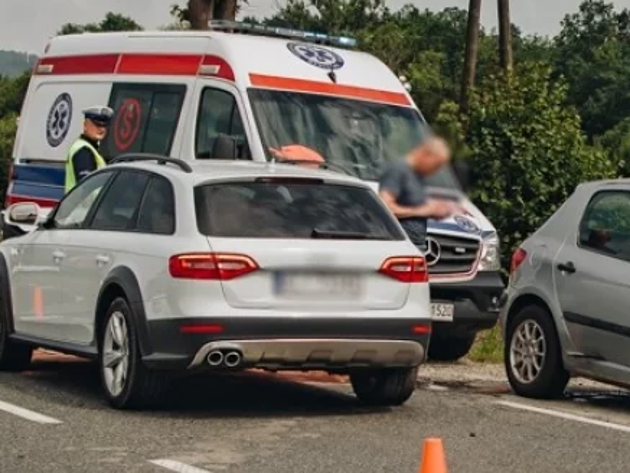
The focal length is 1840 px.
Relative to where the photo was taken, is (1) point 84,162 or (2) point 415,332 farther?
(1) point 84,162

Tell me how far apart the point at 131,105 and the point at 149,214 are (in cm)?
538

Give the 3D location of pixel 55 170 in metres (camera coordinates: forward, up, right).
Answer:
(18.20, 0.64, -2.53)

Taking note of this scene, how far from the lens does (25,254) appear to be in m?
13.4

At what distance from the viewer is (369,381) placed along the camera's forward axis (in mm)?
12240

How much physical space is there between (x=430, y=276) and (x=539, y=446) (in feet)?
14.2

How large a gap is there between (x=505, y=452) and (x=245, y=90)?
592 centimetres

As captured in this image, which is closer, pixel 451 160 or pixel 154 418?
pixel 154 418

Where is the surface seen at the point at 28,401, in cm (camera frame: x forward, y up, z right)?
(1199, -106, -183)

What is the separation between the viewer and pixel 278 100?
15597 mm

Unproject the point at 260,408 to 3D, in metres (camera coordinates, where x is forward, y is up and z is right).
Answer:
(12.04, -1.12, -0.35)

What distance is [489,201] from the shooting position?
27144 millimetres

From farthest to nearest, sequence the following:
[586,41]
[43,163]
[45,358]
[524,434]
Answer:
[586,41] → [43,163] → [45,358] → [524,434]

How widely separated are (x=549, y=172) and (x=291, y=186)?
16.1 metres

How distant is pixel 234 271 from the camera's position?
1105 cm

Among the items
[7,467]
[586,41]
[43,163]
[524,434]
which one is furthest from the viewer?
[586,41]

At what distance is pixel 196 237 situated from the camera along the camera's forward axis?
11.2 m

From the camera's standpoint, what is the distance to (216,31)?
1670 cm

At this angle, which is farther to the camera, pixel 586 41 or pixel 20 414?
pixel 586 41

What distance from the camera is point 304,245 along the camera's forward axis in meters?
11.3

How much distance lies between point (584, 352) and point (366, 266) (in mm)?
2159

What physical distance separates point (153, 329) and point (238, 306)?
1.78 ft

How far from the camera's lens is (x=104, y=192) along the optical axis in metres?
12.7
